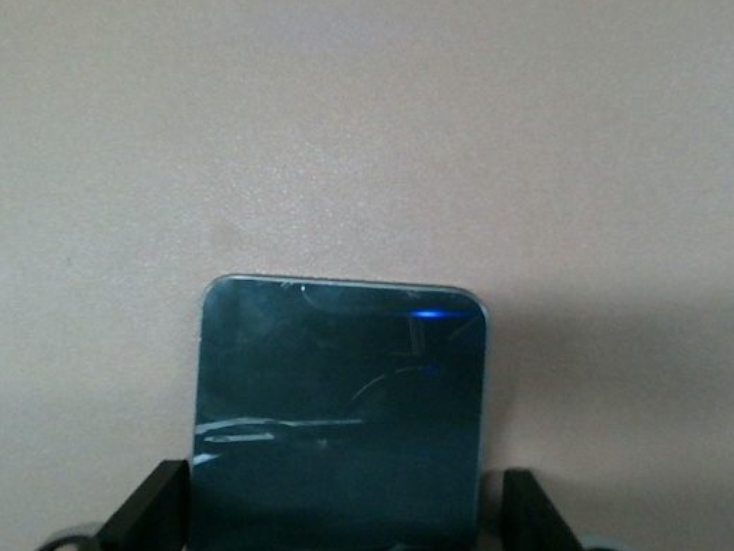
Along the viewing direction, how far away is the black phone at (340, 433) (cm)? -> about 13.7 centimetres
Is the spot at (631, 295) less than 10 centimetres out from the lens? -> no
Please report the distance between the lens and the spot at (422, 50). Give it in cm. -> about 15.2 centimetres
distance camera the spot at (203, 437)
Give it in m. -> about 0.141 metres
